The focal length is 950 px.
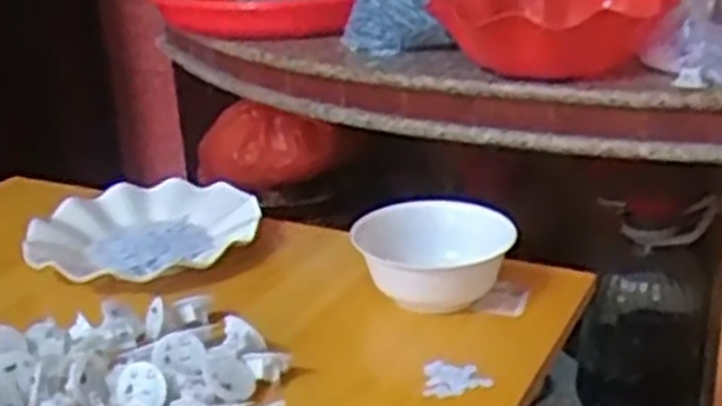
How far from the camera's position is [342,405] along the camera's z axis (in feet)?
1.864

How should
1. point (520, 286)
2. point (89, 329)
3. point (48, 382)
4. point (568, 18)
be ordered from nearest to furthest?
point (48, 382), point (89, 329), point (520, 286), point (568, 18)

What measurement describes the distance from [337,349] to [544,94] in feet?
1.127

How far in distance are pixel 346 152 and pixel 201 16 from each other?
0.311 m

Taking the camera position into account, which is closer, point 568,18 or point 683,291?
point 568,18

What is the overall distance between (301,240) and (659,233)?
1.788ft

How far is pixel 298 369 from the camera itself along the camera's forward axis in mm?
600

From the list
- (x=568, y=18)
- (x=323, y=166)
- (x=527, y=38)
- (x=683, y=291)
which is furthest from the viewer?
(x=323, y=166)

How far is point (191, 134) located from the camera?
1414 millimetres

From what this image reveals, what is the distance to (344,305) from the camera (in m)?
0.688

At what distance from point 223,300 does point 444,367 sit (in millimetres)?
177

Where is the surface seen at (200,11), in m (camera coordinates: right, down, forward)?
(-0.180, -0.214, 1.068)

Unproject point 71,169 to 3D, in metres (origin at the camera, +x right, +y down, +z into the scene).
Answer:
(-0.462, -0.054, 1.525)

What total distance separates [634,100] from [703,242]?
0.359 m

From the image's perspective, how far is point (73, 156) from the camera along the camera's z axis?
59.01 inches

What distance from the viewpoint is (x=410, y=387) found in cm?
58.6

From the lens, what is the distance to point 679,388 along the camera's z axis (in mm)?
1227

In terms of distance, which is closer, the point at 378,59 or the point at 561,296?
the point at 561,296

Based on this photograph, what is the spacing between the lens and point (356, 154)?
1.305m

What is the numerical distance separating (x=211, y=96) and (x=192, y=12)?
0.980 feet

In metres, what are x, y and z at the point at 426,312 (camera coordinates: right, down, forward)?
(0.046, 0.077, 0.659)

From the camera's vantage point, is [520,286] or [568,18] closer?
[520,286]

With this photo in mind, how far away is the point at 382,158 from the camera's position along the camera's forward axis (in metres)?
1.314
